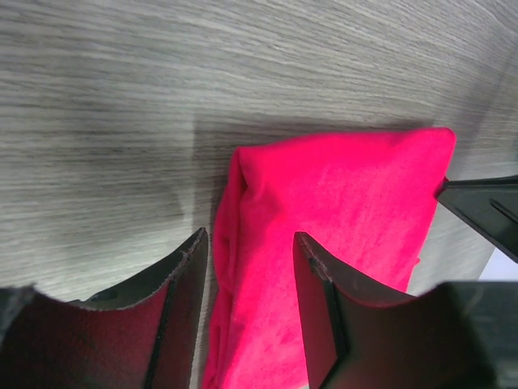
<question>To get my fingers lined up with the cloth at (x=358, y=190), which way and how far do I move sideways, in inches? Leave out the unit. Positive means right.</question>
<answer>2.6</answer>
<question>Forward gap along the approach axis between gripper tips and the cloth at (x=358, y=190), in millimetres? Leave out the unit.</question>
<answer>48</answer>
